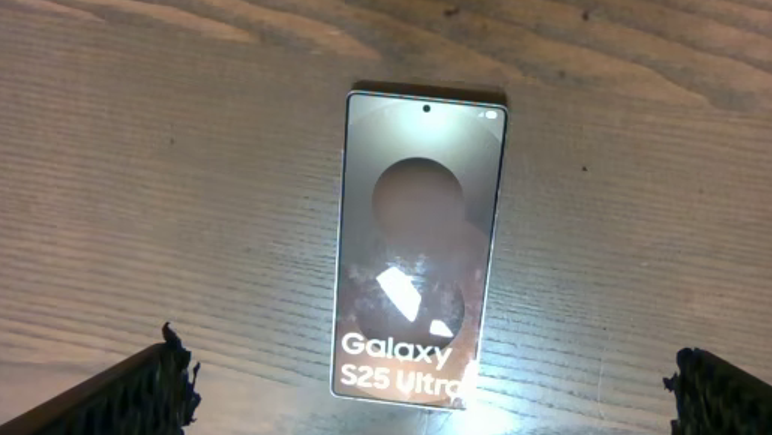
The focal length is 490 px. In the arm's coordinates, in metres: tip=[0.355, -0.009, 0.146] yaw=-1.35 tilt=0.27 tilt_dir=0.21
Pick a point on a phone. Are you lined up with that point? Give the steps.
Phone: pixel (426, 132)
Where the gripper would land: (442, 216)
Gap right in the image ≈ -0.008 m
Gap up in the image ≈ 0.041 m
Image right, in the arm's axes = (cos(yaw), sin(yaw)) = (cos(-1.35), sin(-1.35)) = (0.219, -0.976)
Image up, in the arm's axes = (-sin(yaw), cos(yaw)) = (0.976, 0.219)
Move = gap right × image right + gap up × image up = -0.008 × (0.219, -0.976) + 0.041 × (0.976, 0.219) = (0.038, 0.017) m
New position = tip + move = (0.355, -0.009) + (0.038, 0.017) = (0.393, 0.008) m
Length of the move = √(0.038² + 0.017²) = 0.042 m
Lined up (within 0.02 m)? 0.042 ≥ 0.02, so no
